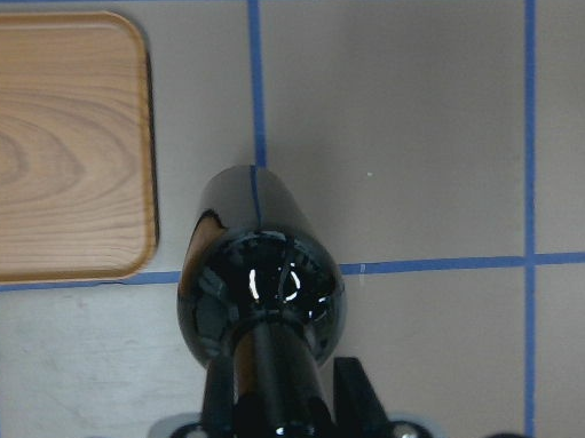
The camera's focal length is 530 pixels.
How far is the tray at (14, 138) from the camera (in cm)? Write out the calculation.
True size: about 22.4 cm
Opposite edges: (7, 15), (15, 282)
Size in the image = sqrt((15 - 7)^2 + (282 - 15)^2) = 267 px
Depth = focal length * true size / size in the image = 530 * 22.4 / 267 = 44.5 cm
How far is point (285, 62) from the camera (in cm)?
45.8
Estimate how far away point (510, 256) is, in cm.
48.1
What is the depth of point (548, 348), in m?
0.489
